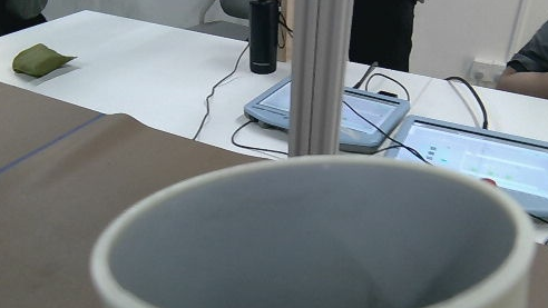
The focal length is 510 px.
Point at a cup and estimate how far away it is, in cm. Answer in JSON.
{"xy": [315, 290], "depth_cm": 14.6}
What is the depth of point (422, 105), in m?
1.156
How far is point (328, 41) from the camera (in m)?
0.585
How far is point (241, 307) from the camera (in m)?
0.144
